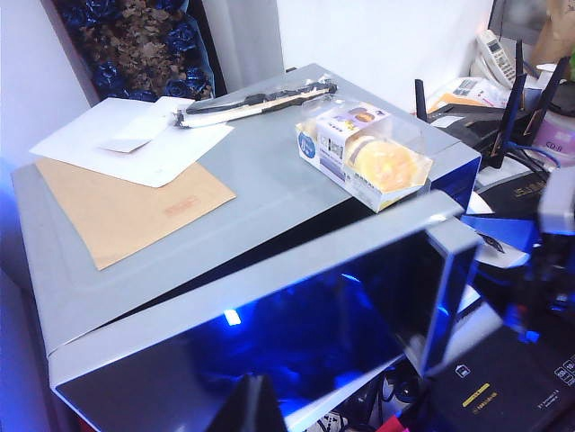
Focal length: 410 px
Prompt: The spot at (69,328) is less than 0.8 m from camera, true?
Response: Yes

Prompt: Find out if the spot at (12,256) is farther than 2.1 m from the camera
Response: No

Prompt: Determine the distance from the spot at (69,328) to the spot at (500,78).
Response: roughly 1.040 m

Prompt: Of the two, the spot at (368,197) and the spot at (500,78), which is closest to the camera?
Response: Should be the spot at (368,197).

Prompt: is the spot at (218,187) nearer to camera compared to the spot at (16,303)
Response: Yes

Prompt: Can you tell how far the spot at (293,233) is from the camera?
Response: Estimated at 0.388 m.

Prompt: The spot at (12,256) to the spot at (368,197), how far?
Response: I'd say 0.784 m.

Prompt: Any idea how far the spot at (293,233) is from the spot at (218,187)?
Response: It's about 0.101 m.

